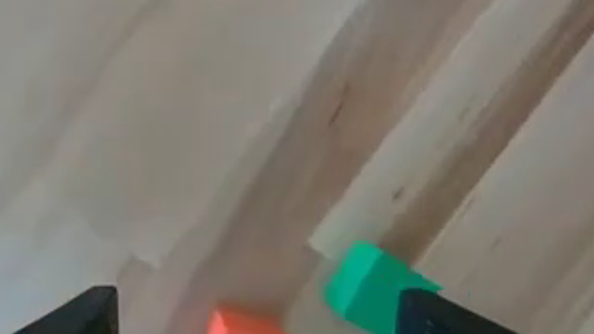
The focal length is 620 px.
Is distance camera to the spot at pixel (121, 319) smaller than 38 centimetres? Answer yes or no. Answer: Yes.
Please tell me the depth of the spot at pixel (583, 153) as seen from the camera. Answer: Estimated at 29.2 centimetres.
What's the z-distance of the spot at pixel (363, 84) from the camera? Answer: About 27.1 centimetres from the camera.
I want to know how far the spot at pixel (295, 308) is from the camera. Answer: About 26.8 centimetres from the camera.
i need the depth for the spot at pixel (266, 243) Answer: Roughly 26.5 centimetres from the viewpoint.
